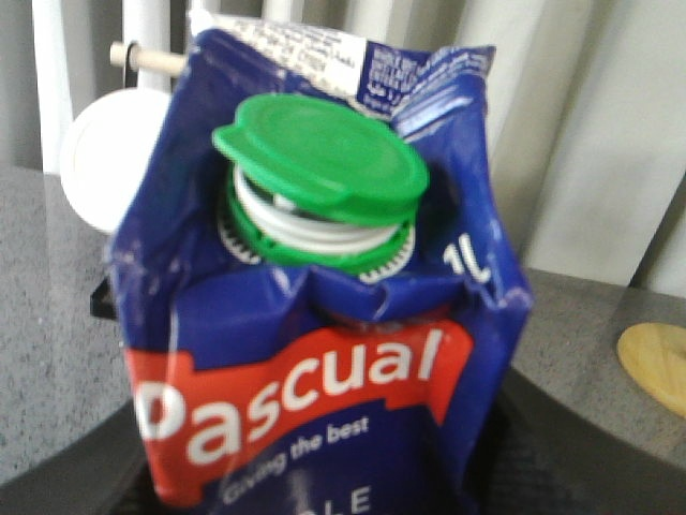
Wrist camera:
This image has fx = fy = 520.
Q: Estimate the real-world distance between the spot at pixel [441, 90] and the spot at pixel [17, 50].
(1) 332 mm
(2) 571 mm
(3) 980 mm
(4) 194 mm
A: (2) 571 mm
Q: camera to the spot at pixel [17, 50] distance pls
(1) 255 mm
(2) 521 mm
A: (2) 521 mm
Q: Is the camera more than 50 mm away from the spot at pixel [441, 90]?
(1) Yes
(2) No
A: (1) Yes
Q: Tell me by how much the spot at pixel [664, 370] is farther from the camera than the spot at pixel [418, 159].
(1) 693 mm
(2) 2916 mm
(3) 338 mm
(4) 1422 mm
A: (3) 338 mm
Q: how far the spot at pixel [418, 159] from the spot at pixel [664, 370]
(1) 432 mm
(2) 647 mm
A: (1) 432 mm
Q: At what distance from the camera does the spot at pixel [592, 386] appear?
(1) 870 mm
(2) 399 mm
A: (2) 399 mm
